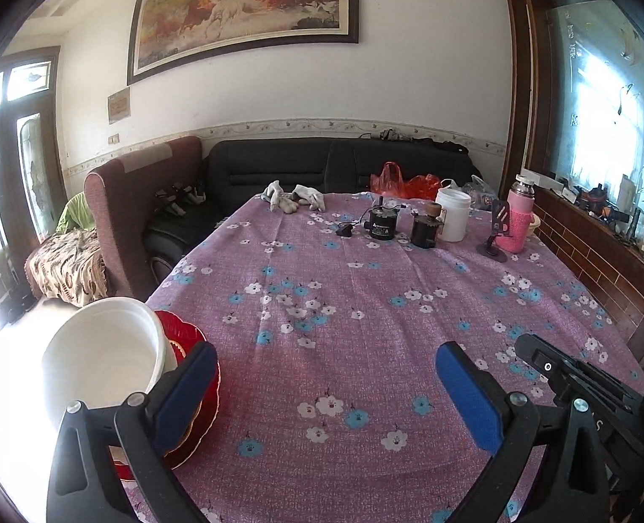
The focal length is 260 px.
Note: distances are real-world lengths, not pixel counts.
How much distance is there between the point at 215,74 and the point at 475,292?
2.07m

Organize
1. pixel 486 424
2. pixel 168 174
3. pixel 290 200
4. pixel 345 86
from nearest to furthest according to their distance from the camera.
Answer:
pixel 486 424 → pixel 290 200 → pixel 168 174 → pixel 345 86

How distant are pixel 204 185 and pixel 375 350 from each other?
1.66 m

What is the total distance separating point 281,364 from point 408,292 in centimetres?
22.8

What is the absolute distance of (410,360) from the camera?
281 mm

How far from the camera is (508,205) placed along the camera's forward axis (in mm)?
473

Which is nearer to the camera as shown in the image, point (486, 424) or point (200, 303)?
point (486, 424)

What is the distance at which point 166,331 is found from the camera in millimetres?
259

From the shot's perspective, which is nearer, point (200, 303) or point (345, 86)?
point (200, 303)

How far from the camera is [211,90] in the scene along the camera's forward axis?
4.914 feet

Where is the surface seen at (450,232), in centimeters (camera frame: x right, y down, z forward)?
(29.3, -6.7, 54.1)

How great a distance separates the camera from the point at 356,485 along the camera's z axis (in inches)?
6.26

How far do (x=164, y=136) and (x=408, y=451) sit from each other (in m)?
2.38

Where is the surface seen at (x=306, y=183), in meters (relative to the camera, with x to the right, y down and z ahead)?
(-0.099, -0.484, 1.559)

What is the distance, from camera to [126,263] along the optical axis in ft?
3.66

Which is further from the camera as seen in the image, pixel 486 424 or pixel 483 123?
pixel 483 123

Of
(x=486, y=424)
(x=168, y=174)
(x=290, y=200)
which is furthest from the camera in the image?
(x=168, y=174)

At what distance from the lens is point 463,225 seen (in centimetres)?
53.5

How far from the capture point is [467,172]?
144.2 cm

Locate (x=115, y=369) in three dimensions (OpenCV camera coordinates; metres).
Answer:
(-0.199, 0.102, 0.173)

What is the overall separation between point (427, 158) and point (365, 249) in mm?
1280

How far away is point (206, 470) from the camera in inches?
6.14

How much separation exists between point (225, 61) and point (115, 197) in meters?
1.26
